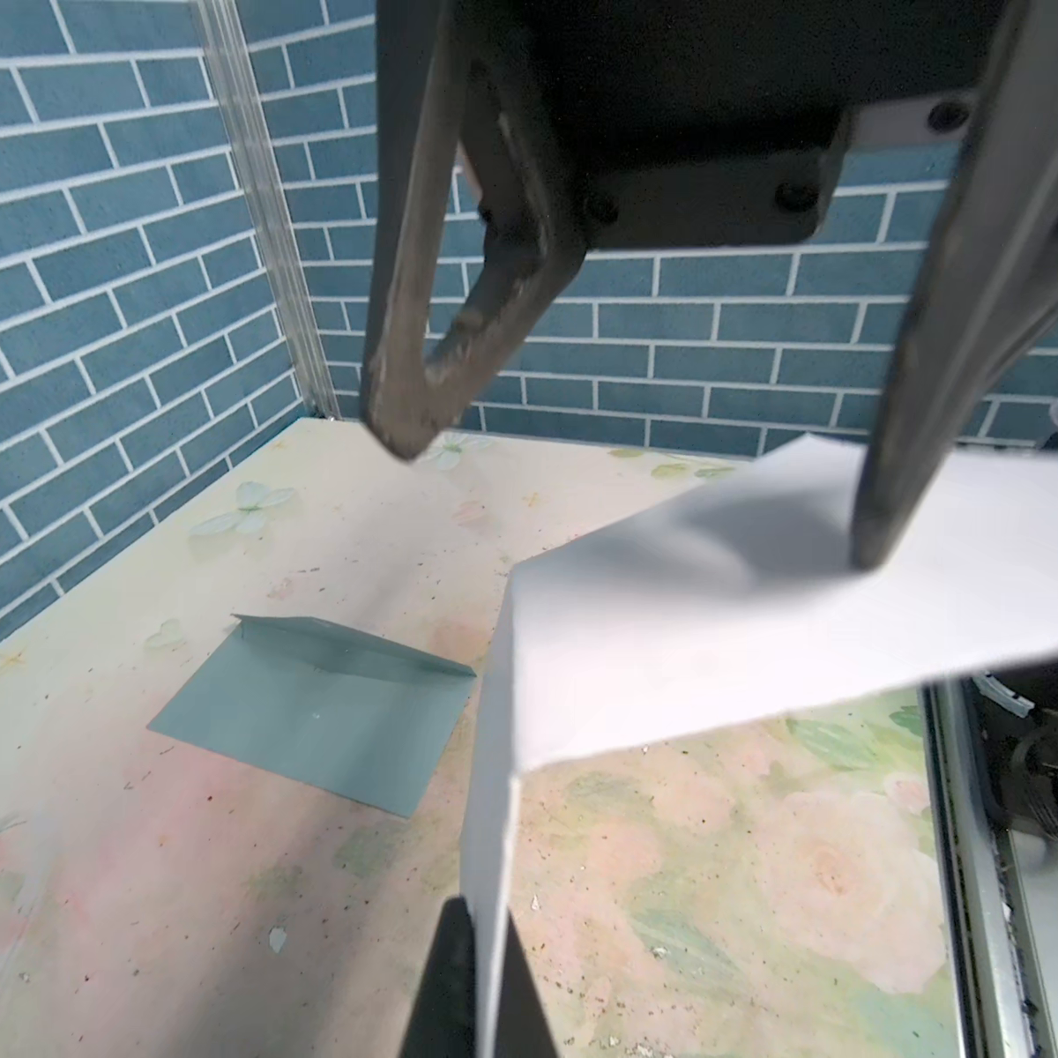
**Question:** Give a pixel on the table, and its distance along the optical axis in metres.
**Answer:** (106, 871), 0.360 m

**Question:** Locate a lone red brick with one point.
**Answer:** no lone red brick in this image

